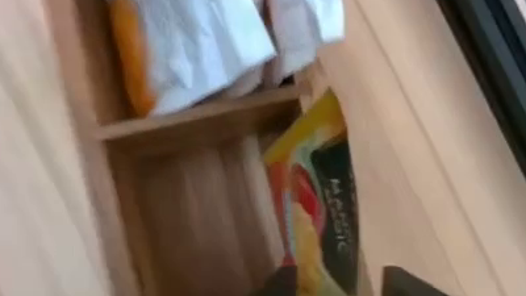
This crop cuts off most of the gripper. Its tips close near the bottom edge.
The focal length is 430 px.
Measured at the fingertips, my distance to the yellow packet at 320,229 is 20 millimeters.
